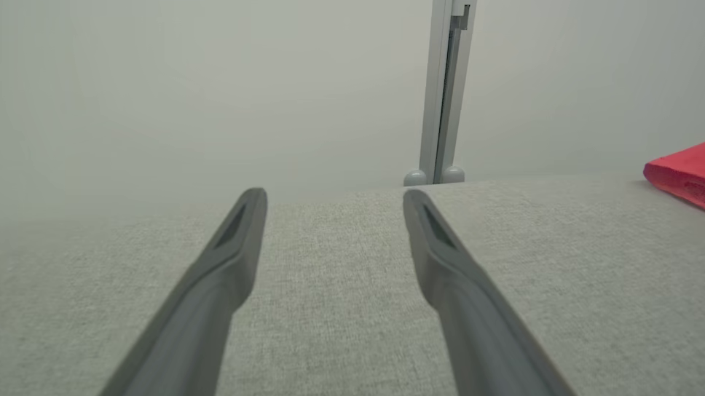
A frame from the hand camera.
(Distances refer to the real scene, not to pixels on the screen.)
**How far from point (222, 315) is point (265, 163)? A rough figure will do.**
Just about 52 centimetres.

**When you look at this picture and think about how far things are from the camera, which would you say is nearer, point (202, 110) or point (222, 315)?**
I'd say point (222, 315).

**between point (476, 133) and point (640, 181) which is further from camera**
Point (476, 133).

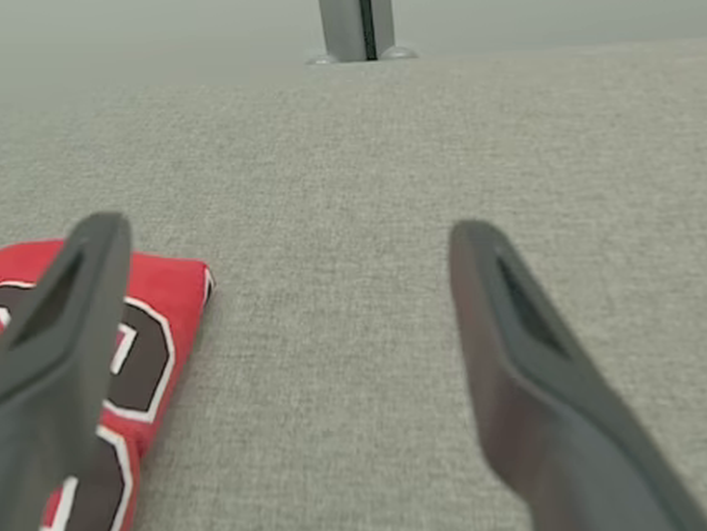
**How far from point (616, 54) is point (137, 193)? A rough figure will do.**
Just about 25 centimetres.

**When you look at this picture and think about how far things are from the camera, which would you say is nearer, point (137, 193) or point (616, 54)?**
I'd say point (137, 193).

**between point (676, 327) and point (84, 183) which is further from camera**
Point (84, 183).

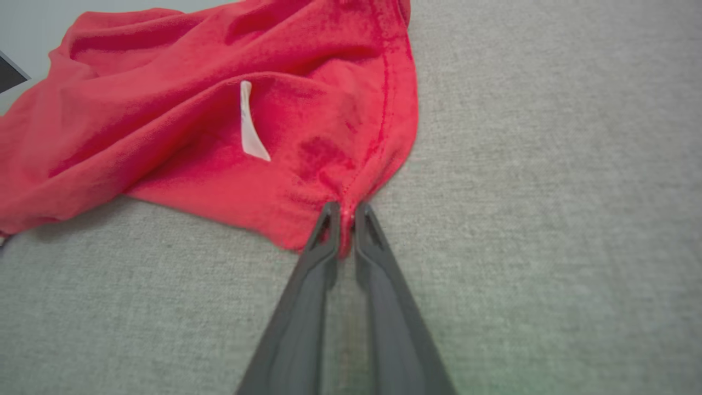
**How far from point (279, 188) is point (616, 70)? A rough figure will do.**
Just about 17 centimetres.

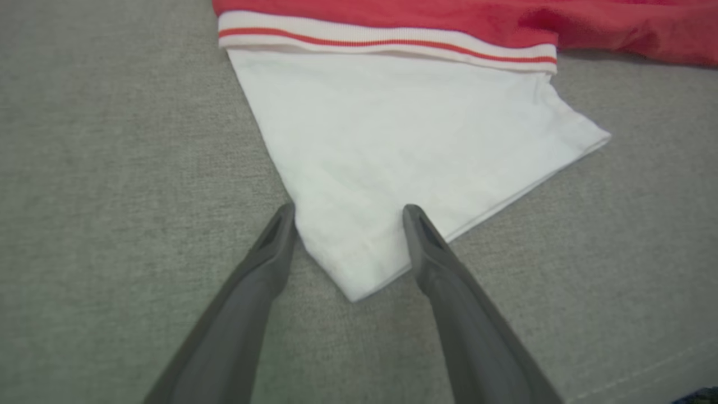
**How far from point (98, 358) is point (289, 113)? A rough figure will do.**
Just about 12 centimetres.

